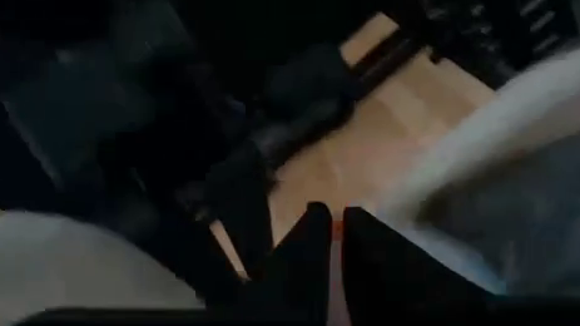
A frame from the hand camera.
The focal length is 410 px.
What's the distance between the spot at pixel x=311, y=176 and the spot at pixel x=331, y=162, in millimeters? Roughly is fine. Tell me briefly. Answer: About 46mm, straight-line.
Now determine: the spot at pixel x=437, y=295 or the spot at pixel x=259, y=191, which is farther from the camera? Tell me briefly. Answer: Probably the spot at pixel x=259, y=191.
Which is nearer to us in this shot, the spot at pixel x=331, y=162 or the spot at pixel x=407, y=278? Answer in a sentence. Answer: The closer one is the spot at pixel x=407, y=278.
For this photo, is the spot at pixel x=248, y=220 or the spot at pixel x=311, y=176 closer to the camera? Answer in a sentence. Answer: That would be the spot at pixel x=248, y=220.
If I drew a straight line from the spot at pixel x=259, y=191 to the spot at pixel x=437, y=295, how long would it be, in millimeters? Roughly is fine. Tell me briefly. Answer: About 144mm, straight-line.
